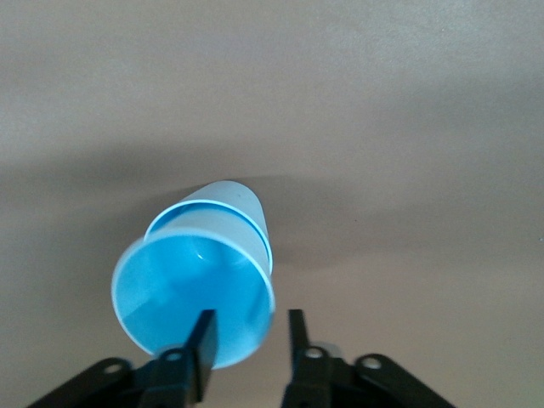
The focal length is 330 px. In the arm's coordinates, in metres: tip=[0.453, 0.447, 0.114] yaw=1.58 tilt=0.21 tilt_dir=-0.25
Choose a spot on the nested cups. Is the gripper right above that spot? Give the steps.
Nested cups: at (196, 290)
Where the gripper would land: (267, 234)
Gap right in the image ≈ -0.043 m
Gap up in the image ≈ -0.014 m
Image right, in the arm's axes = (cos(yaw), sin(yaw)) = (cos(1.58), sin(1.58)) = (-0.009, 1.000)
Image up, in the arm's axes = (-sin(yaw), cos(yaw)) = (-1.000, -0.009)
Move = gap right * image right + gap up * image up = -0.043 * (-0.009, 1.000) + (-0.014) * (-1.000, -0.009) = (0.014, -0.043) m
New position = tip + move = (0.453, 0.447) + (0.014, -0.043) = (0.467, 0.404) m
Distance to move = sqrt(0.014^2 + (-0.043)^2) = 0.045 m
Lined up (within 0.02 m)? 0.045 >= 0.02, so no
